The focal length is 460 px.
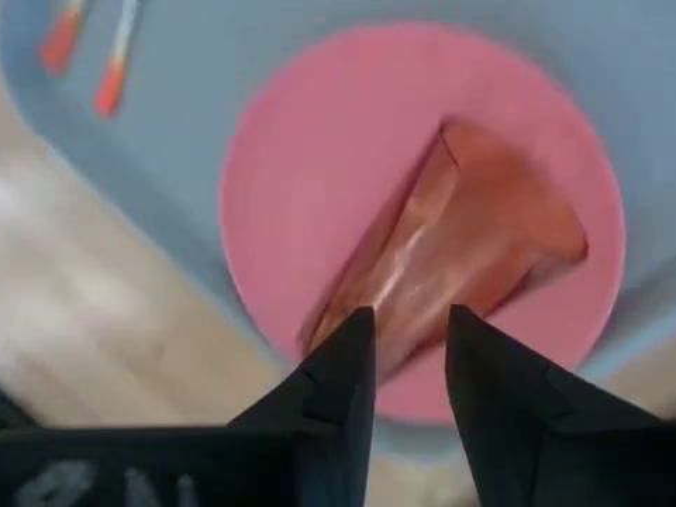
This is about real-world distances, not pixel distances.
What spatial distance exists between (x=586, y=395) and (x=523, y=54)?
0.211 meters

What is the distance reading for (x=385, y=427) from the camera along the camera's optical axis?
0.337 metres

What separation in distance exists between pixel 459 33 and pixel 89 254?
362 mm

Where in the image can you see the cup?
[455,240]

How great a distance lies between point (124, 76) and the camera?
340 millimetres

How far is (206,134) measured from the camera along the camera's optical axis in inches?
12.90

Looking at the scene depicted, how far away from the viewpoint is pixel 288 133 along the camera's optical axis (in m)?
0.288

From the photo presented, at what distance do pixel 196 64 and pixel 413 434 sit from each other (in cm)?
29.8

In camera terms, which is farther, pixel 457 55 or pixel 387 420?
pixel 387 420

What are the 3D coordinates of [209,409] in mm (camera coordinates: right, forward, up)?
(-117, 429, -142)

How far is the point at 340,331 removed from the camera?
0.294 ft

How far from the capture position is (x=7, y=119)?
407 millimetres

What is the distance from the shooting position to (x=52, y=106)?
0.359 meters

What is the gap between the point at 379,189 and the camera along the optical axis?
27.8 cm

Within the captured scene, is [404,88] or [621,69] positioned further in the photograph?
[404,88]

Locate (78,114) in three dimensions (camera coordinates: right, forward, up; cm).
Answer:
(-19.7, 36.2, 10.5)

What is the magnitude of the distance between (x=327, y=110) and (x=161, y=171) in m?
0.152

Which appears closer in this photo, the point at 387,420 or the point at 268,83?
the point at 268,83
